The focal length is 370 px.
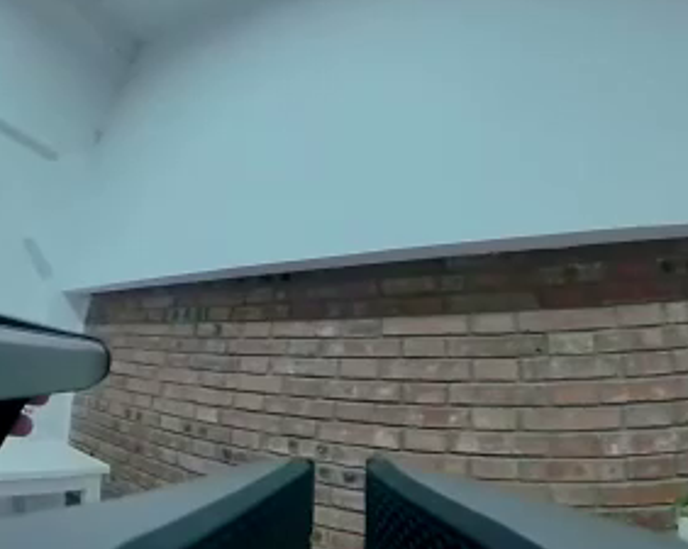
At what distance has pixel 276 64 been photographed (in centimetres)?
133.4

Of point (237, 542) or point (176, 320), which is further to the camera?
point (176, 320)

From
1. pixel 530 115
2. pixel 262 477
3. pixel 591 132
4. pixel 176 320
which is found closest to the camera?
pixel 262 477

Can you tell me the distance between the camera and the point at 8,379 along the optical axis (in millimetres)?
131

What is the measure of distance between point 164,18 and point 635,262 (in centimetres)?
268.7

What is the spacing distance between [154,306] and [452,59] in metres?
1.416

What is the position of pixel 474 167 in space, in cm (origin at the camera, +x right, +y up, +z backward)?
(32.4, 26.8, -87.0)

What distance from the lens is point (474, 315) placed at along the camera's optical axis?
90.0 cm

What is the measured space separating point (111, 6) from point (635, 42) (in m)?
2.671

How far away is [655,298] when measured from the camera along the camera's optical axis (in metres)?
0.723

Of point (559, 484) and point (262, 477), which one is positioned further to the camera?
point (559, 484)

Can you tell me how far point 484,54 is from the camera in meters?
0.956

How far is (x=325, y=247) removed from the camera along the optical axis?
3.215 ft

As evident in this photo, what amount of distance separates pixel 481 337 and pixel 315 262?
483 millimetres

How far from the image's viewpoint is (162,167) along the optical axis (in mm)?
1452

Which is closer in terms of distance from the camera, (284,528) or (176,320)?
(284,528)

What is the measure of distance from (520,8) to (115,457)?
2206 mm

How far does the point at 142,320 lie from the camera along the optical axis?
4.693 ft

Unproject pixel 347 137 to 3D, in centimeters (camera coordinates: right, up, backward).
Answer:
(1.1, 40.9, -106.6)

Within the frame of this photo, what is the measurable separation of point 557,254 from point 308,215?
67.5 cm

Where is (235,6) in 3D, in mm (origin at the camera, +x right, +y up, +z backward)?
(-580, 1442, -1689)

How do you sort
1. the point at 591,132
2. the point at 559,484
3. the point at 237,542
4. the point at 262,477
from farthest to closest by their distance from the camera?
the point at 591,132 > the point at 559,484 > the point at 262,477 > the point at 237,542

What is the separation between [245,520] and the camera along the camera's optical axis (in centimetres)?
7.4
